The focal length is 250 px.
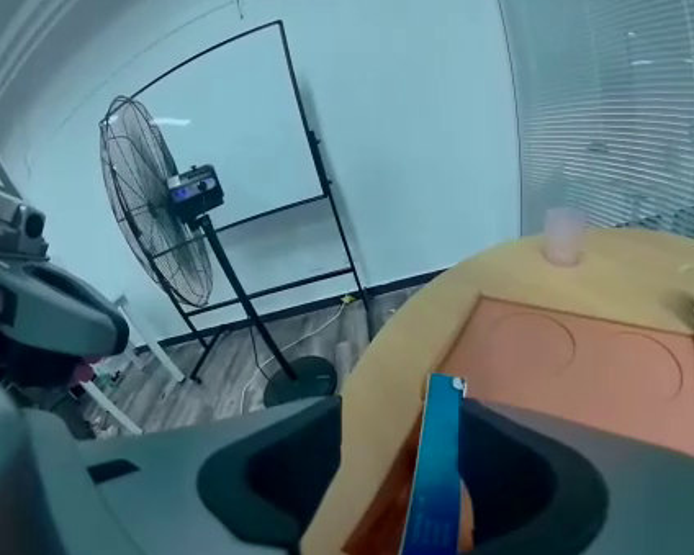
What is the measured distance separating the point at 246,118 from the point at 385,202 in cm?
95.5

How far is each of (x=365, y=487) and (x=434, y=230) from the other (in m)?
1.69

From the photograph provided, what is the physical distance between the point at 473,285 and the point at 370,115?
4.552ft

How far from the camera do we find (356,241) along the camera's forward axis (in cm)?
175.7

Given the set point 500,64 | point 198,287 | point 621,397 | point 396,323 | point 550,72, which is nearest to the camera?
point 621,397

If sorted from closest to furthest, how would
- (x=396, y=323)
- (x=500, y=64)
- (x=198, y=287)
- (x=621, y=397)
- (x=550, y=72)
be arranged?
1. (x=621, y=397)
2. (x=396, y=323)
3. (x=550, y=72)
4. (x=500, y=64)
5. (x=198, y=287)

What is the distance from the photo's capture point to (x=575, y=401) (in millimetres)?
124

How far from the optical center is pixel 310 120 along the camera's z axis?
4.595 feet

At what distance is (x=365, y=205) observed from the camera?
1.63m

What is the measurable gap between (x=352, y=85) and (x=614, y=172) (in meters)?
1.42

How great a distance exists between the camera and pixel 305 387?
51.59 inches

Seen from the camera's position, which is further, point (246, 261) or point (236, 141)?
point (246, 261)

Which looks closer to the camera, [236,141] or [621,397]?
[621,397]

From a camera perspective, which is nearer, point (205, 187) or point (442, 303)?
point (442, 303)

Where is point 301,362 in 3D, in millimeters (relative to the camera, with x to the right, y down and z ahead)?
(-284, 513, 1489)

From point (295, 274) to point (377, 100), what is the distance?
1.29 meters

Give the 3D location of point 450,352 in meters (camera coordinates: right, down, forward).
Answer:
(0.093, 0.070, 0.207)

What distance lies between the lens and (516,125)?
1.08 metres

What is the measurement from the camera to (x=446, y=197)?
1549 mm

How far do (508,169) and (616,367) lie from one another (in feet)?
5.30

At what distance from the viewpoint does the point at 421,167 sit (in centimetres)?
147.5

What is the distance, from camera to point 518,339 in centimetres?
19.3

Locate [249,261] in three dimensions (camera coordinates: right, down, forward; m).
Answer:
(-0.721, -0.120, 1.840)
